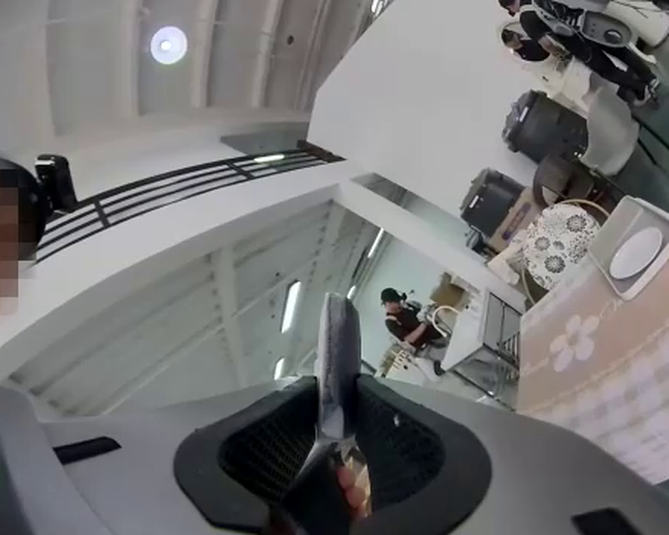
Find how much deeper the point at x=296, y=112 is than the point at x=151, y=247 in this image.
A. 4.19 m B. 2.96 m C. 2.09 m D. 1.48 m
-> A
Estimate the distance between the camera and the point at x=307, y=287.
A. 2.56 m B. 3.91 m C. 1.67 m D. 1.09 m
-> B
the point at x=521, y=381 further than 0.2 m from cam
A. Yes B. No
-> A
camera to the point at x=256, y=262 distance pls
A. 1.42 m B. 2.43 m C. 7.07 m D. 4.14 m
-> B
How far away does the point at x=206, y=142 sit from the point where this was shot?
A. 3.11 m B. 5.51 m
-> A
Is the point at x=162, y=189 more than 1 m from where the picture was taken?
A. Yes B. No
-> A
